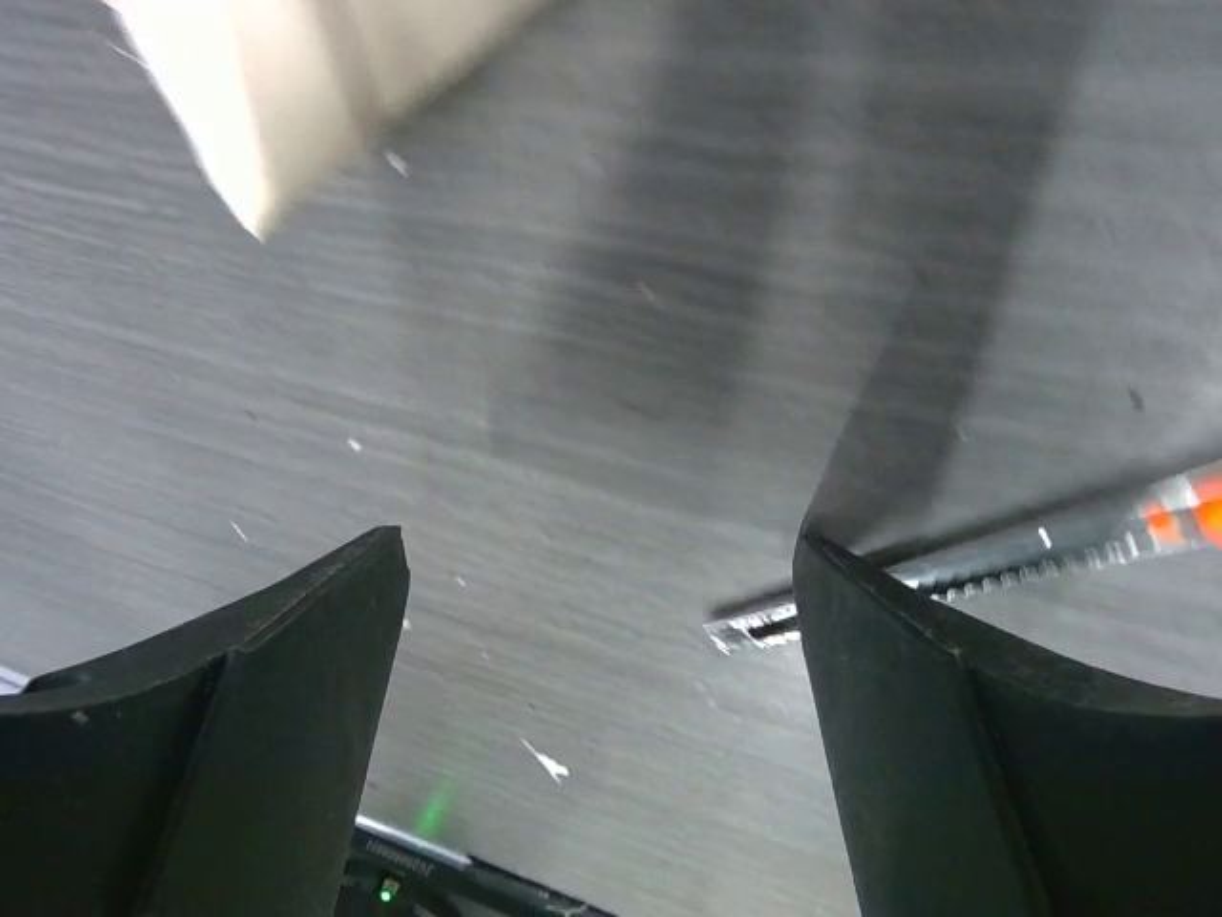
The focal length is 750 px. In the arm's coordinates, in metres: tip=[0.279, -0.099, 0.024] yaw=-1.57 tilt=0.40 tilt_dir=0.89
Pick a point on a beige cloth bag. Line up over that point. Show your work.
Beige cloth bag: at (277, 86)
Where the gripper would land: (621, 504)
Error right in the picture ≈ -0.036 m
Error up in the picture ≈ 0.085 m
Picture right, in the arm's axes = (cos(yaw), sin(yaw)) = (cos(-1.57), sin(-1.57)) = (0.001, -1.000)
Picture up, in the arm's axes = (-sin(yaw), cos(yaw)) = (1.000, 0.001)
Move = error right * picture right + error up * picture up = -0.036 * (0.001, -1.000) + 0.085 * (1.000, 0.001) = (0.085, 0.036) m
New position = tip + move = (0.279, -0.099) + (0.085, 0.036) = (0.364, -0.063) m
Distance to move = sqrt(0.085^2 + 0.036^2) = 0.092 m
Lined up before the move (within 0.02 m)? 0.092 >= 0.02, so no
